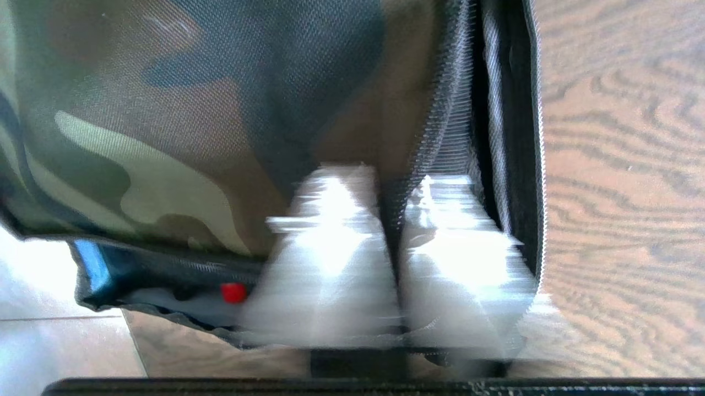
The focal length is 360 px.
How far does the surface at (x=665, y=233) lie from the point of view of this shot? About 26.4 cm.
How far is the surface at (x=621, y=72) from where the picture was taken? About 25.2 cm.
So how far away from us is the surface at (x=580, y=153) in this picture? About 27.3 cm.
